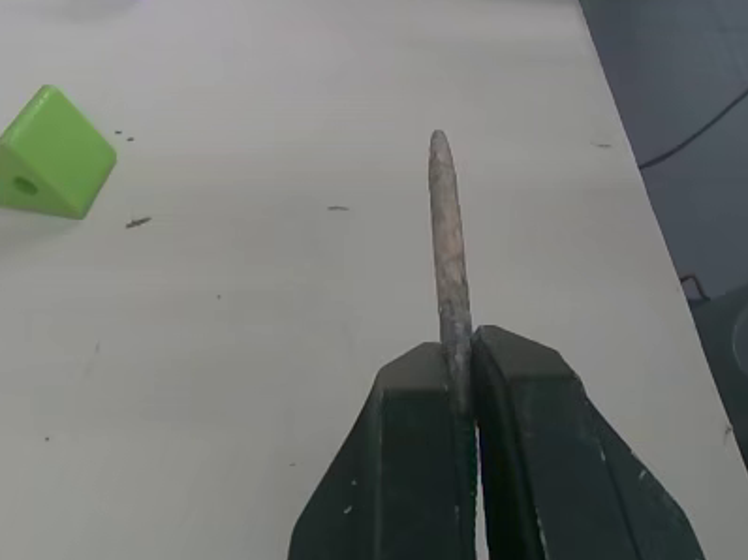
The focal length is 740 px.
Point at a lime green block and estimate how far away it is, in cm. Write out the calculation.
Location: (53, 162)
Edges: (24, 209), (79, 113)
Apparent size = sqrt((79 - 24)^2 + (209 - 113)^2) = 111 px
Physical size: about 3.5 cm
Distance = focal length * physical size / apparent size = 740 * 3.5 / 111 = 23.3 cm
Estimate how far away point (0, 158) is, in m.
0.22
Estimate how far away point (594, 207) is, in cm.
23.8
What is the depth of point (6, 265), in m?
0.22
